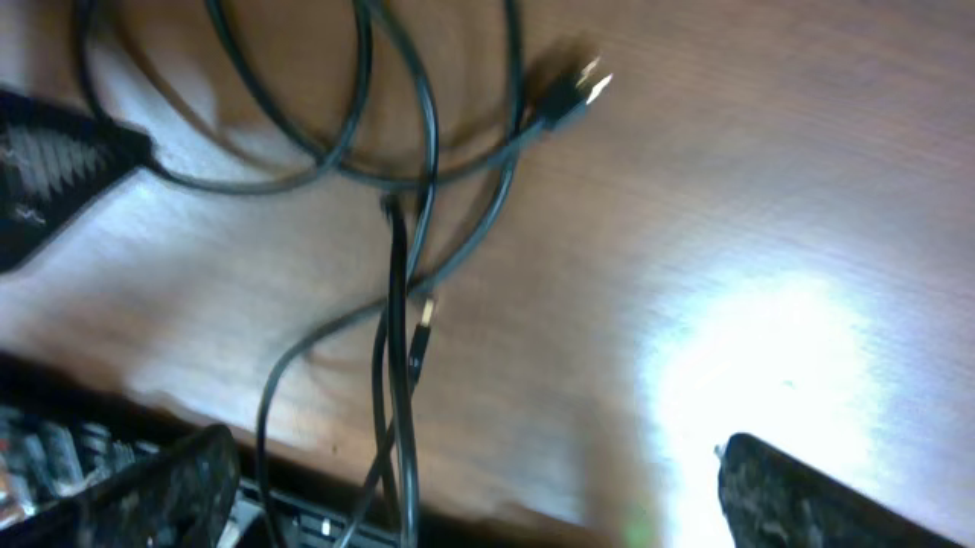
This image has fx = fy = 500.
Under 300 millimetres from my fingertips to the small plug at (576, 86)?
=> Yes
